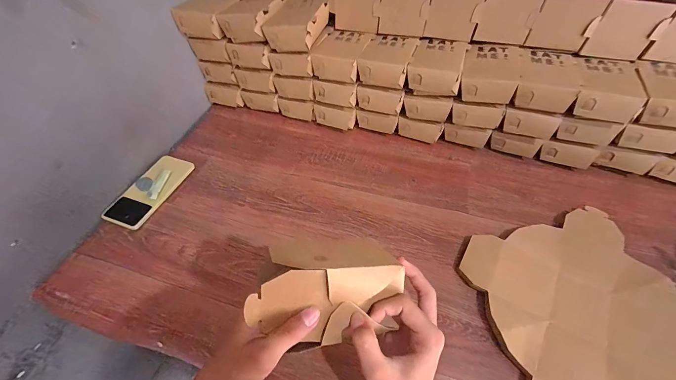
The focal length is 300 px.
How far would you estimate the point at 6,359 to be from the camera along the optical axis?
428mm

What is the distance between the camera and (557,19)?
0.519 meters

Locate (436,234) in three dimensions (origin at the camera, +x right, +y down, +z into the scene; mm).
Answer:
(162, 73, 491)

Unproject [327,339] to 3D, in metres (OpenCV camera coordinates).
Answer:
(-0.009, 0.140, 0.279)

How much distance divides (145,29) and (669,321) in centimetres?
92.0

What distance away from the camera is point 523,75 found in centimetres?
50.4

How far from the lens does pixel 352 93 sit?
0.598 meters

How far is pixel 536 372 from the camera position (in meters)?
0.352

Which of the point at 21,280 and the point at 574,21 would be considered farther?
the point at 574,21

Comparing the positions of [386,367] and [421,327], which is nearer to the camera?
[386,367]

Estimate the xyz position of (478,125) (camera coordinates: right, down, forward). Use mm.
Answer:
(269, -123, 570)

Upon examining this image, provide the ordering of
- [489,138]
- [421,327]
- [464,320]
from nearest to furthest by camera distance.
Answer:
[421,327]
[464,320]
[489,138]

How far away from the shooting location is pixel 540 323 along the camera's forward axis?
0.383 m

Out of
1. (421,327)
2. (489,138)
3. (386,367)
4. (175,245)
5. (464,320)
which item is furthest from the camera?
(489,138)

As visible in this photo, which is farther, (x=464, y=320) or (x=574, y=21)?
(x=574, y=21)

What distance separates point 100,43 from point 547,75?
28.84 inches

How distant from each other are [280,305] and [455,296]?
0.278 m

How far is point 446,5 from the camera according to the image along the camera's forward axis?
549 mm

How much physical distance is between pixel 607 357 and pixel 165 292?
59.1 centimetres

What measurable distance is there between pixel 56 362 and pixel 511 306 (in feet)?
2.371

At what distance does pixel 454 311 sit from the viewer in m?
0.415

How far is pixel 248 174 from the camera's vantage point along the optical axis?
584 mm

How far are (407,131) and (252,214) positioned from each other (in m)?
0.360
